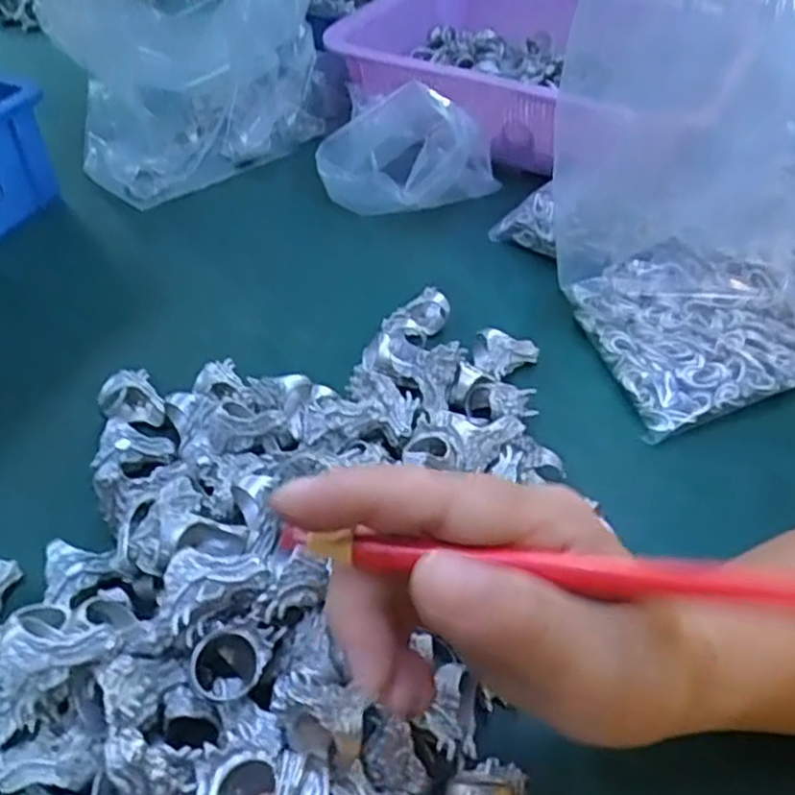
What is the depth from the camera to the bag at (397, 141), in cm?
52.6
